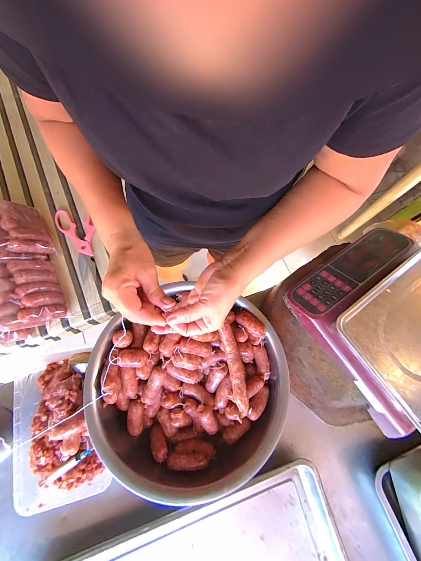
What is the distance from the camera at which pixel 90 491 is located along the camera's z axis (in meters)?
0.406

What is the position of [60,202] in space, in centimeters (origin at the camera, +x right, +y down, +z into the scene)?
(-37.0, -19.3, 56.8)

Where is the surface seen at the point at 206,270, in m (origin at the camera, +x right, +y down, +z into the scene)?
(-0.006, -0.014, 0.326)

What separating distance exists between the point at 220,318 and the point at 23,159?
67.2 centimetres

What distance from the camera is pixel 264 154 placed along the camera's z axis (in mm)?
205

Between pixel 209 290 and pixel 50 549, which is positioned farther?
pixel 50 549

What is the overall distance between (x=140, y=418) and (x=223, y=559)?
1.056ft

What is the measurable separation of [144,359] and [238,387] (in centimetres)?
18.4

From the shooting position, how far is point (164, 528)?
1.432 feet

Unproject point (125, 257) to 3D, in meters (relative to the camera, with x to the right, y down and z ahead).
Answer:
(-0.107, -0.029, 0.290)

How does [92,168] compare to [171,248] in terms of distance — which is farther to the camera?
[171,248]

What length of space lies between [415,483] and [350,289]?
0.371 metres

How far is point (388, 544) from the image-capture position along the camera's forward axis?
1.644 feet

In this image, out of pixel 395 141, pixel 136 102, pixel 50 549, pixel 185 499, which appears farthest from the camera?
pixel 50 549

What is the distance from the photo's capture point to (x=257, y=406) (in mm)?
453

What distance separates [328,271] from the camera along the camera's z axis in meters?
0.510

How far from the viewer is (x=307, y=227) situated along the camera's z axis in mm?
320

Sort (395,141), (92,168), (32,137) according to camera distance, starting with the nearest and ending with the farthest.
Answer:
(395,141), (92,168), (32,137)

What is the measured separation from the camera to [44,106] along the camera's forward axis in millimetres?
274

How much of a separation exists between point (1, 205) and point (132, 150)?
1.481 feet

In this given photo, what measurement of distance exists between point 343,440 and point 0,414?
2.503 ft

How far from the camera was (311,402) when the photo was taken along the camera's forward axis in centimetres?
47.4

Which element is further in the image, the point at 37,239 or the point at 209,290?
the point at 37,239
